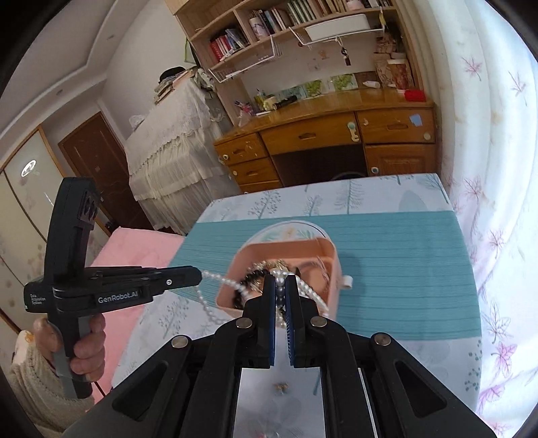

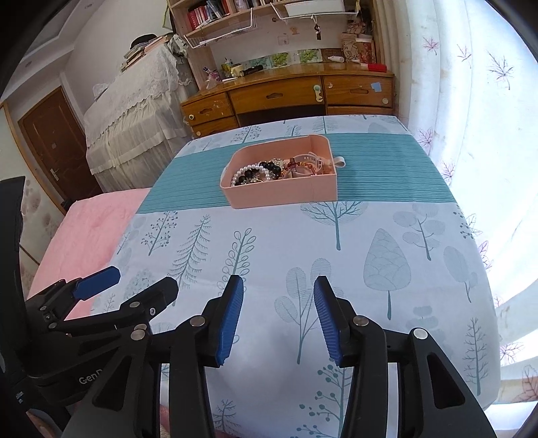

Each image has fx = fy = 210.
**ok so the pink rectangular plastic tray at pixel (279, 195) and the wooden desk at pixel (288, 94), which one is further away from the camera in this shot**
the wooden desk

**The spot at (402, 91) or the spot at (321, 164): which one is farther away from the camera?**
the spot at (402, 91)

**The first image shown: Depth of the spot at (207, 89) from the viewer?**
1.37 m

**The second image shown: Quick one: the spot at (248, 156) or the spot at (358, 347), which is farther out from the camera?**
the spot at (248, 156)

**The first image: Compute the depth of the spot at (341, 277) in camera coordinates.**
0.31 m

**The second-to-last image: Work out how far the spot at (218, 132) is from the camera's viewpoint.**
1.52 m

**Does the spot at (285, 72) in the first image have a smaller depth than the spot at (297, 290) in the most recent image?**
nope

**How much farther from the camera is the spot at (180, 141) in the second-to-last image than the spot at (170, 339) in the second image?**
1.45 m

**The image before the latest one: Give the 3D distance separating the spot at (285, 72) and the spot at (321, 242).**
1.62 m

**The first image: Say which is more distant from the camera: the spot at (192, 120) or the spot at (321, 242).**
the spot at (192, 120)

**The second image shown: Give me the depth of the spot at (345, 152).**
0.37 m

